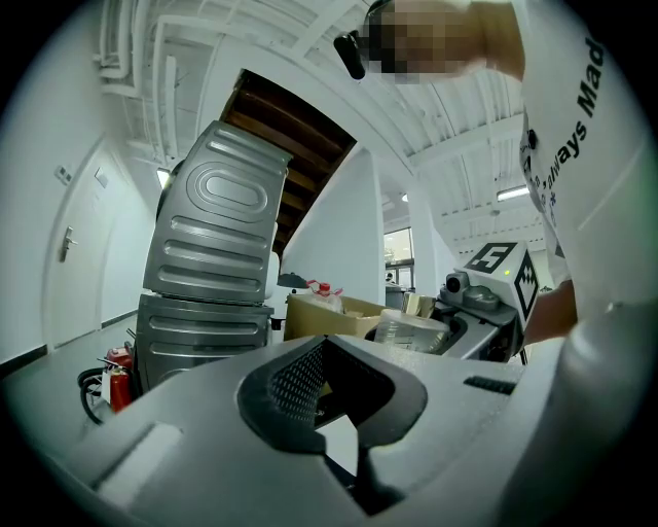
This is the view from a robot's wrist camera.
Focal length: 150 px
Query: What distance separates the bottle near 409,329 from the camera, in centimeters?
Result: About 11.1 centimeters
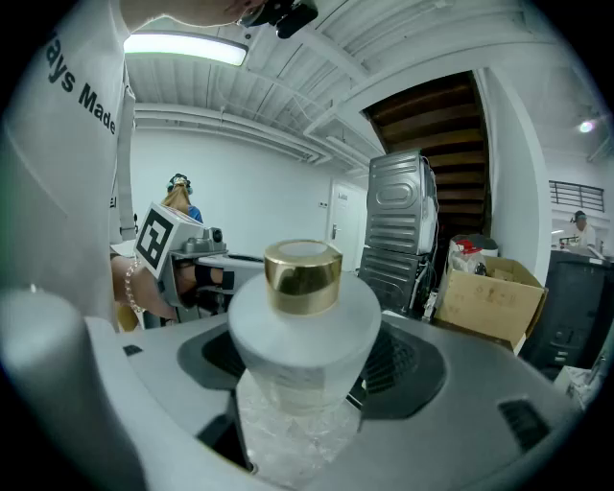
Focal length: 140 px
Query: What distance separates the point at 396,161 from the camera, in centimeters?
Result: About 100.1 centimeters
